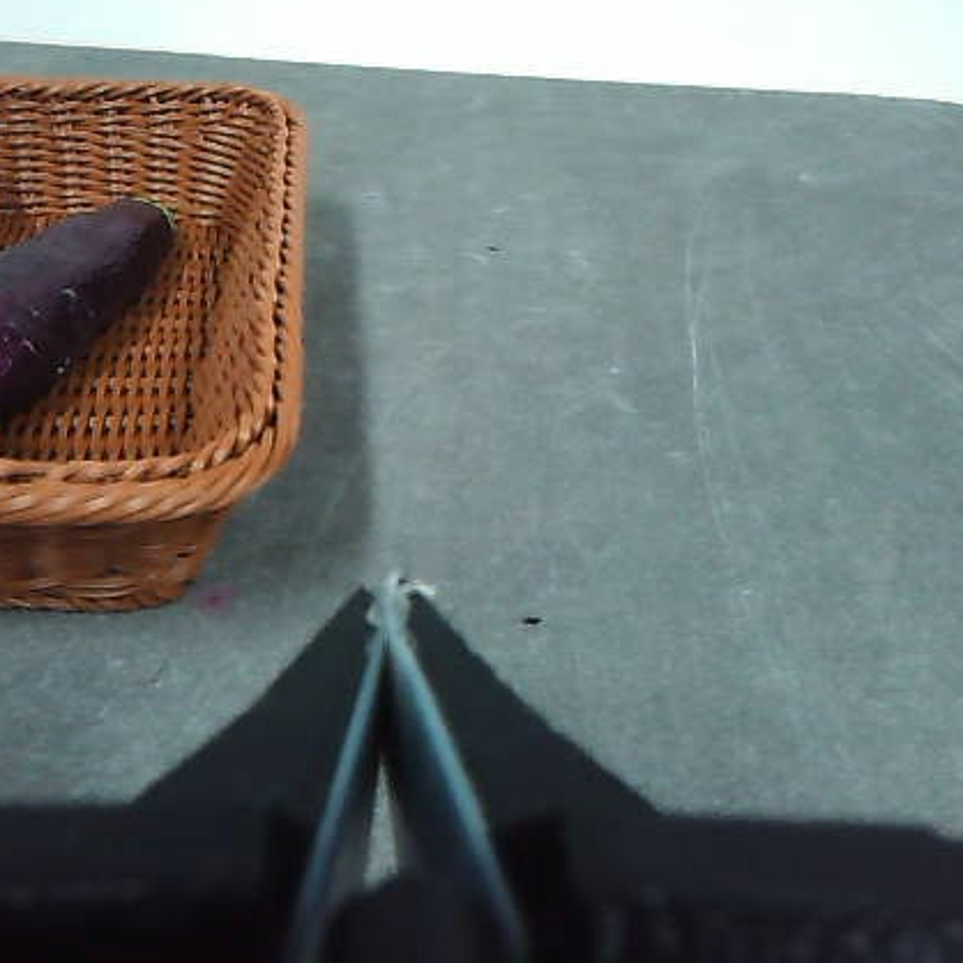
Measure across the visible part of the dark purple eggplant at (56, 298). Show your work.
Physical span ≈ 4.0 cm
Edges: (8, 250), (96, 338)
Apparent span = sqrt((96 - 8)^2 + (338 - 250)^2) = 124 px
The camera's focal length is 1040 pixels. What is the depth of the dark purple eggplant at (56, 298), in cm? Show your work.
Depth = focal length * physical span / apparent span = 1040 * 4.0 / 124 = 33.5 cm
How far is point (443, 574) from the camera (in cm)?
30.6
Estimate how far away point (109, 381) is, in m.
0.37
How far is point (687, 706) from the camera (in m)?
0.27
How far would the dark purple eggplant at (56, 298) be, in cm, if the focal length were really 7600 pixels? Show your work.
Depth = focal length * physical span / apparent span = 7600 * 4.0 / 124 = 245.2 cm
